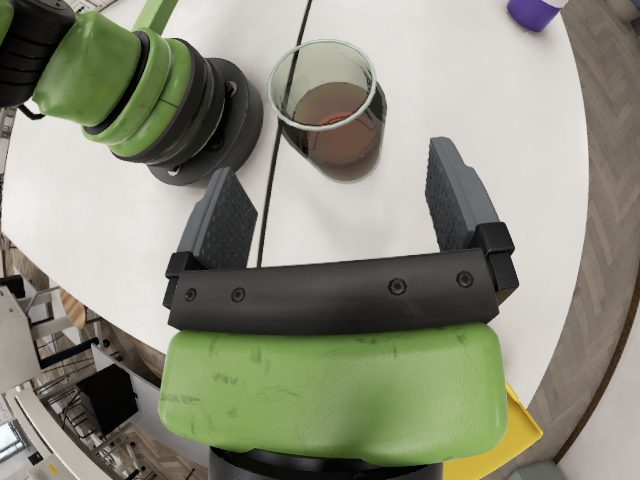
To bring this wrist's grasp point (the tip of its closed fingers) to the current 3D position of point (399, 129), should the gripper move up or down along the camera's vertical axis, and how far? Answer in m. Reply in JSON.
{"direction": "up", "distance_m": 0.096}

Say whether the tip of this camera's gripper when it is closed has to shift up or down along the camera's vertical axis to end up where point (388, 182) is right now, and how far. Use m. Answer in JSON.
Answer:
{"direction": "up", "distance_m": 0.033}

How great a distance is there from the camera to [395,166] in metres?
0.277

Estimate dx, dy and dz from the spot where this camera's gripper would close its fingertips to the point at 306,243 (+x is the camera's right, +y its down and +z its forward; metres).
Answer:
(-0.022, 0.035, 0.176)

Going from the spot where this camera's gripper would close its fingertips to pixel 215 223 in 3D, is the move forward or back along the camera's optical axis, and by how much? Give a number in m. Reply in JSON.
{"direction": "back", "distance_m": 0.021}

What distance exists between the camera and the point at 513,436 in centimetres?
17.2

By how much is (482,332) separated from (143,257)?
0.446m

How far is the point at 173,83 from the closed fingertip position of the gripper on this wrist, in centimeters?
17.4

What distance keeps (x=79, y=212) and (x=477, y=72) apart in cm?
75.6

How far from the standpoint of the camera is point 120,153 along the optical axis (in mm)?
195

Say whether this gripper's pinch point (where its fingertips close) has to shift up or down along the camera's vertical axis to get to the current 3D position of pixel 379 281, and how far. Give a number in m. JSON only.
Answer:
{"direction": "down", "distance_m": 0.041}

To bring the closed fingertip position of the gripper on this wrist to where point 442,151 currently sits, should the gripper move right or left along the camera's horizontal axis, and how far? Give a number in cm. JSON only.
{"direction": "right", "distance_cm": 4.4}

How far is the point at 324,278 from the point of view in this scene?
0.068m

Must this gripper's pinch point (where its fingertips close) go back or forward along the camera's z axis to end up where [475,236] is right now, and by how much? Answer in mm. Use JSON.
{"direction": "back", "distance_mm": 54}

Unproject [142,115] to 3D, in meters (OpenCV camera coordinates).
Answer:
(-0.147, -0.103, 0.166)

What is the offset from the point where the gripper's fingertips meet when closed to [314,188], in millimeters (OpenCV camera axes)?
(-12, -28, 169)

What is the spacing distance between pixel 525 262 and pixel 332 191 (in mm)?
256

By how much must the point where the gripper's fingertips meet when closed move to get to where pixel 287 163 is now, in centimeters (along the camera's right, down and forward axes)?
(-4.5, -6.0, 17.3)

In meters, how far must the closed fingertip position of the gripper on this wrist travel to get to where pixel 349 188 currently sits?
0.166

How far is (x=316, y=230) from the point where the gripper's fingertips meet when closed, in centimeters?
17.4
